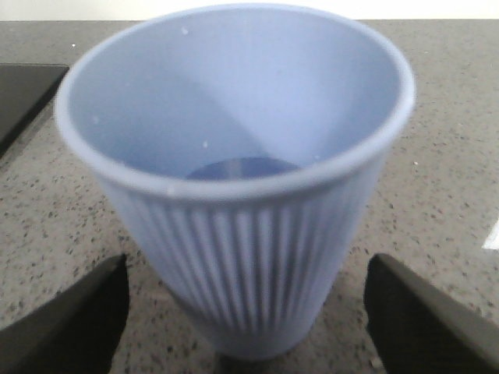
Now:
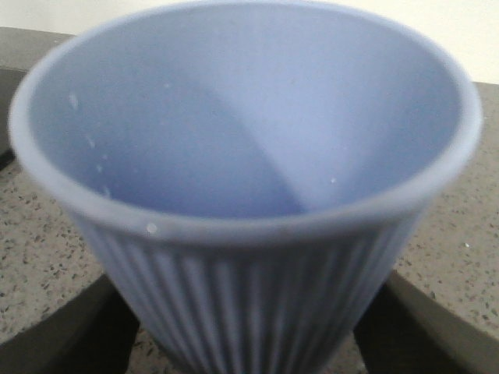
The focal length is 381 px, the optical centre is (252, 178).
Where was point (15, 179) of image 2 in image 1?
[13, 167]
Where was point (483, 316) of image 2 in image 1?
[432, 215]
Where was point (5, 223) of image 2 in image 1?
[16, 206]
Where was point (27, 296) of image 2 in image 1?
[56, 261]
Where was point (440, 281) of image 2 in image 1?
[395, 195]
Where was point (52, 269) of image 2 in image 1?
[71, 237]
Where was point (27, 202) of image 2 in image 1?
[30, 185]
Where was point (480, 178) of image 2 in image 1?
[424, 106]
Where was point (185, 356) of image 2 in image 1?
on the gripper
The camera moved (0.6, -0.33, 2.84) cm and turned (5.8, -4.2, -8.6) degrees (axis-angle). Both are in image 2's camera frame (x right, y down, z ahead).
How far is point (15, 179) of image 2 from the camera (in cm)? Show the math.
In image 1: (13, 167)
Lens distortion: small
Corrected for the turn = (13, 167) rotated by (-5.8, 4.2, 8.6) degrees = (52, 173)
Shift in x = 52 − 15 = 37 px
Pixels from centre = 52 − 252 = -200 px
Depth = (focal length × move right − pixels from centre × move ahead) ÷ shift = (381 × 0.6 − (-200) × 2.84) ÷ 37 = (228.6 − (-568)) ÷ 37 = 796.6 ÷ 37 = 21.5 cm
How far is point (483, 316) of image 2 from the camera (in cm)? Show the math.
In image 1: (432, 215)
Lens distortion: small
Corrected for the turn = (432, 215) rotated by (-5.8, 4.2, 8.6) degrees = (460, 287)
Shift in y = 287 − 316 = -29 px
Pixels from centre = 287 − 178 = 109 px
Depth = (focal length × move down − pixels from centre × move ahead) ÷ shift = (381 × (-0.33) − 109 × 2.84) ÷ (-29) = (-125.73 − 309.56) ÷ (-29) = -435.29 ÷ (-29) = 15.0 cm
